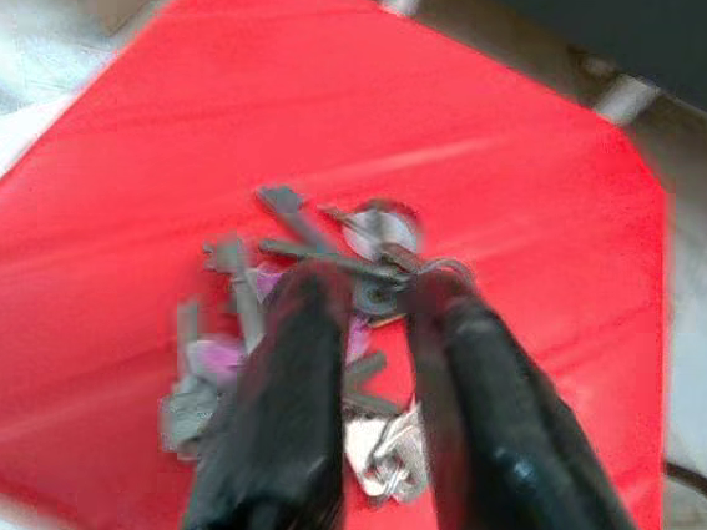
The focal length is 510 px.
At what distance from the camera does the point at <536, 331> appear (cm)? 20.1
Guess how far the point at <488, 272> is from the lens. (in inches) 8.2
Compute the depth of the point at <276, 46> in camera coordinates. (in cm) 23.0
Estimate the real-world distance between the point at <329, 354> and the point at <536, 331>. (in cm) 15.5
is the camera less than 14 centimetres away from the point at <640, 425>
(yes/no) No.
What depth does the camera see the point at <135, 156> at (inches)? 7.4
